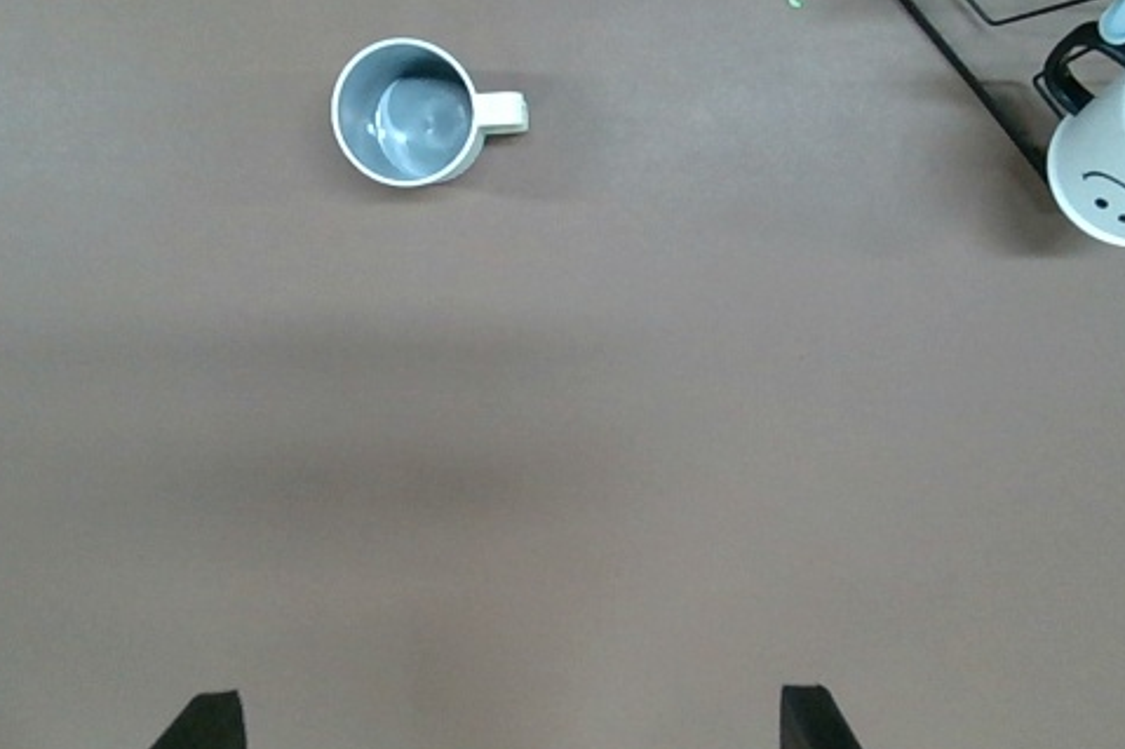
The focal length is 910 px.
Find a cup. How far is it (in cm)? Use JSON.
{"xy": [414, 123], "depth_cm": 60.3}
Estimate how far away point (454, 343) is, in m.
0.635
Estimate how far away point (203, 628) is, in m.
0.685
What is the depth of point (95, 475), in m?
0.663
